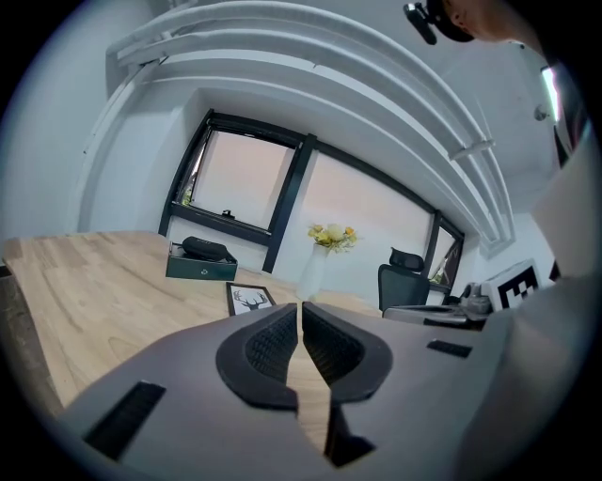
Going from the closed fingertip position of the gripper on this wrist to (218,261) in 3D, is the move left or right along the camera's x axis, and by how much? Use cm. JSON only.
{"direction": "left", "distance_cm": 29.4}

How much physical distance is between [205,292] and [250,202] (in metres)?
0.900

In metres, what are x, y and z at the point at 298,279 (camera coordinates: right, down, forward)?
(-0.011, 0.341, 1.119)

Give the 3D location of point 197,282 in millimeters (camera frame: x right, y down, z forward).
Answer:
(-332, 146, 389)

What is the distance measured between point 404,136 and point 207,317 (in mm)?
1514

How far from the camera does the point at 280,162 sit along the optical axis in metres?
1.096

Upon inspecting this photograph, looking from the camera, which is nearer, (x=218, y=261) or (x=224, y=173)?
(x=218, y=261)

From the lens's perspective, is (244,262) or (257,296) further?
(244,262)

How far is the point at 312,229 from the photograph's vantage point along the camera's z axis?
588mm

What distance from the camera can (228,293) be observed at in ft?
1.274

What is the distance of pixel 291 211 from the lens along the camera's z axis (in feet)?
3.258

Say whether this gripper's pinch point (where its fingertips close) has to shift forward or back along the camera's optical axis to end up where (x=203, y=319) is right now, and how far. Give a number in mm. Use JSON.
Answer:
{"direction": "forward", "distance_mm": 144}

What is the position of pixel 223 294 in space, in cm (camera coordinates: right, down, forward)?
(-23.5, 17.6, 38.8)

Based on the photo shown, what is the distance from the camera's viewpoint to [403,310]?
0.440 ft

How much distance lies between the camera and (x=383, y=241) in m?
1.242

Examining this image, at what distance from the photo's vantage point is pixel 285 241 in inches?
42.92

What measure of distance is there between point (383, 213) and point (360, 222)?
0.897ft

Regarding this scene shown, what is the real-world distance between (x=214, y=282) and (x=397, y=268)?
3.676 ft

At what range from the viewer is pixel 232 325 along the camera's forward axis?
0.071m

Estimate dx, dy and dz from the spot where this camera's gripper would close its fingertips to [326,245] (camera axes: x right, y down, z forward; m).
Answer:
(0.097, -0.021, 0.435)

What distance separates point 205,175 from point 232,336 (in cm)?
139.0

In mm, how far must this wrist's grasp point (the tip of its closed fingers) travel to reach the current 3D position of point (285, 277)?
1035

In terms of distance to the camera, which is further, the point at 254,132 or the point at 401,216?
the point at 401,216

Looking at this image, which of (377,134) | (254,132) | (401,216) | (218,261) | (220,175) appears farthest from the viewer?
(401,216)

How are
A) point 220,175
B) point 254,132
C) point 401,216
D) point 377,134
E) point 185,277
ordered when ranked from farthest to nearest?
point 401,216 → point 220,175 → point 254,132 → point 377,134 → point 185,277

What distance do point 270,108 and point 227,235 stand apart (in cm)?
98.8

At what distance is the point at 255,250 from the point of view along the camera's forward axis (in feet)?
3.405
